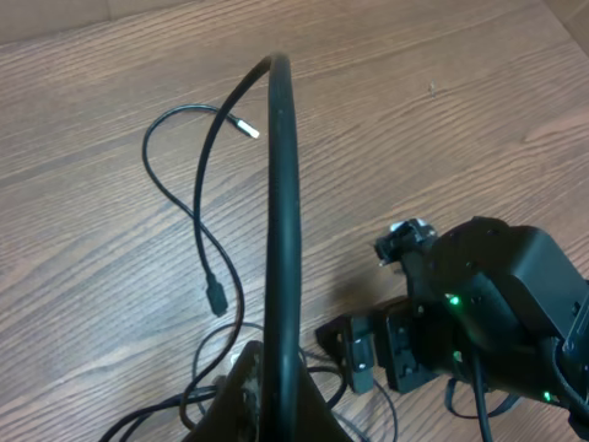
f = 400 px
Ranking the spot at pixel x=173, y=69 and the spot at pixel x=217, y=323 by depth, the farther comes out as the spot at pixel x=173, y=69.
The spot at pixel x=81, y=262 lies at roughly 39.1 centimetres from the camera.
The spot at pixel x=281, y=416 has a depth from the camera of 6.5 centimetres.
